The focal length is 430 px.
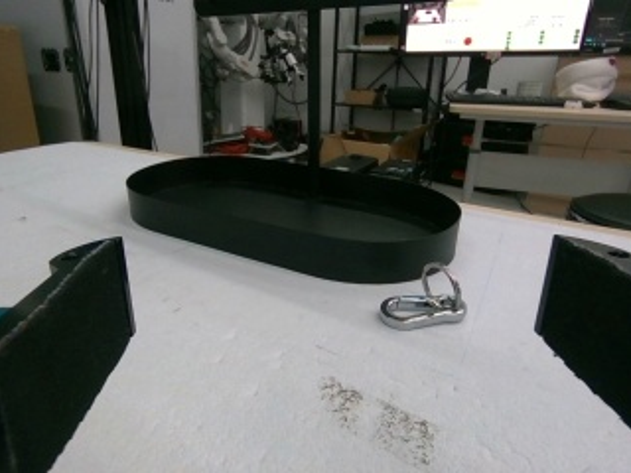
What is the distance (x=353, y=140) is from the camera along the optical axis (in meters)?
2.708

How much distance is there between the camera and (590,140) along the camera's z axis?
2.118 m

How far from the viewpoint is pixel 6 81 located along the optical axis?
1.674 meters

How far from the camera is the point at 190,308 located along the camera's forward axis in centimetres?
23.8

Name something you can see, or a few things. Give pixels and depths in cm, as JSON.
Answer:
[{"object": "tray", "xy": [294, 215], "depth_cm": 38.2}, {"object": "clip", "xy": [420, 302], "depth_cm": 24.7}]

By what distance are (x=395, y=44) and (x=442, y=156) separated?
3.306ft

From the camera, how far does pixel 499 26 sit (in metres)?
1.530

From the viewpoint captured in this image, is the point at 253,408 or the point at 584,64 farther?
the point at 584,64

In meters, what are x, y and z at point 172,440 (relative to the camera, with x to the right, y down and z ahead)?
(-0.054, 0.077, 0.157)

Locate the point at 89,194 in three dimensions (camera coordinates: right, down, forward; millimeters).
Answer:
(-237, -44, 432)

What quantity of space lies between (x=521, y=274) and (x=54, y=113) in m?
2.540

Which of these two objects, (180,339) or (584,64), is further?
(584,64)

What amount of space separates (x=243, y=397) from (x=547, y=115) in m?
1.423

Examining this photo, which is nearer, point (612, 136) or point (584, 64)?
point (584, 64)

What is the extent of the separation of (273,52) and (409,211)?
2.771 metres

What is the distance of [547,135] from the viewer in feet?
7.204

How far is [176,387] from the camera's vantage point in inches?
7.18

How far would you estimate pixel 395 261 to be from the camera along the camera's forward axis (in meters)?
0.271
